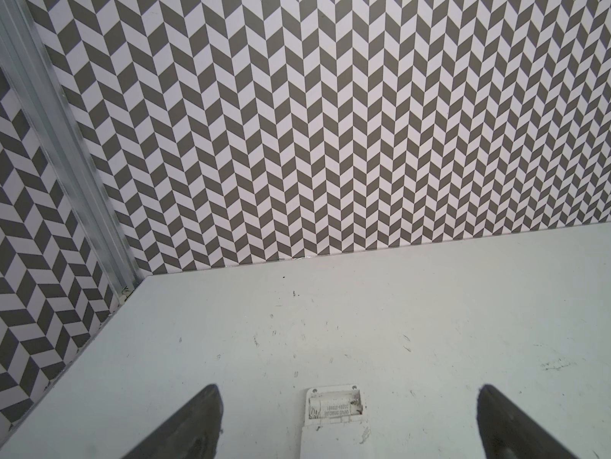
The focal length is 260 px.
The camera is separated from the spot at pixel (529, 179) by 48.9 cm.
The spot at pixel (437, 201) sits 49.5 cm from the camera.
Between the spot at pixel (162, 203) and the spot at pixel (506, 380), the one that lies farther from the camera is the spot at pixel (162, 203).
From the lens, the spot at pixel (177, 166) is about 45.9 cm away.
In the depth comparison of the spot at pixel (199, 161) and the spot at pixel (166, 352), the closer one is the spot at pixel (166, 352).
